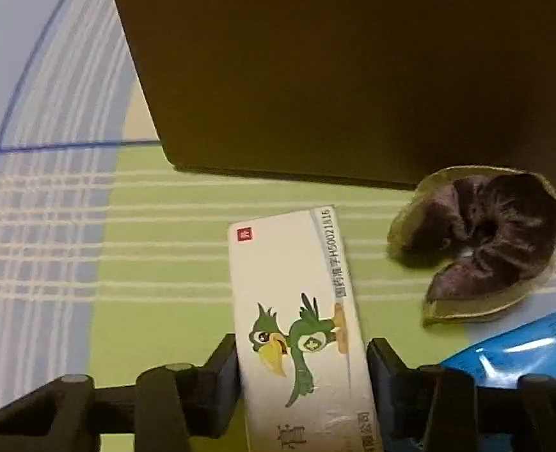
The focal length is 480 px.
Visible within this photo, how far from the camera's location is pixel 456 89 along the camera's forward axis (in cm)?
14.1

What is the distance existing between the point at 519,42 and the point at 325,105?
6.8 centimetres

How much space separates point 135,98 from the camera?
0.226 m

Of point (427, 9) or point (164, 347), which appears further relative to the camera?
point (164, 347)

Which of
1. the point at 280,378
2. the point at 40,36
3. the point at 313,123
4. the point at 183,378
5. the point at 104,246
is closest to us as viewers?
the point at 183,378

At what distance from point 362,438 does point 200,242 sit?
0.103 metres

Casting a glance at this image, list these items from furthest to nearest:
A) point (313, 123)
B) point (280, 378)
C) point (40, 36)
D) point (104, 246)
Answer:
1. point (40, 36)
2. point (104, 246)
3. point (313, 123)
4. point (280, 378)

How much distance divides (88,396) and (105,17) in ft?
0.787

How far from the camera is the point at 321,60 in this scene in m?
0.138

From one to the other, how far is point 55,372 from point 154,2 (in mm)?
139

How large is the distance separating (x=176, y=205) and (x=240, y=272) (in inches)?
2.61

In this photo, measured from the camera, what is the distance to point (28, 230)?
0.195 metres

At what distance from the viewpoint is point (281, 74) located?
0.479 ft

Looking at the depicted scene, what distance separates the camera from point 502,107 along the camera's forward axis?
0.474 ft

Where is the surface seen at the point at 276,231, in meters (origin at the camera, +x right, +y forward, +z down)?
(0.000, 0.149, 0.002)

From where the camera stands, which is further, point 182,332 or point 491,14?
point 182,332

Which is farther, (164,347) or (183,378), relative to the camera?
(164,347)

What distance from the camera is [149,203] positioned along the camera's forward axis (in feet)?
0.658

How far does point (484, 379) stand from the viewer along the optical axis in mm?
150

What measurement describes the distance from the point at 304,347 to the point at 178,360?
2.33 inches

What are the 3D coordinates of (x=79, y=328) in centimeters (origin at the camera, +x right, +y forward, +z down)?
(-8.0, 17.6, 4.0)

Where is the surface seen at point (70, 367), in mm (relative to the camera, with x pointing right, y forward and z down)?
(-82, 169, 55)

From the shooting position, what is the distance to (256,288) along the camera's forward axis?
5.65 inches
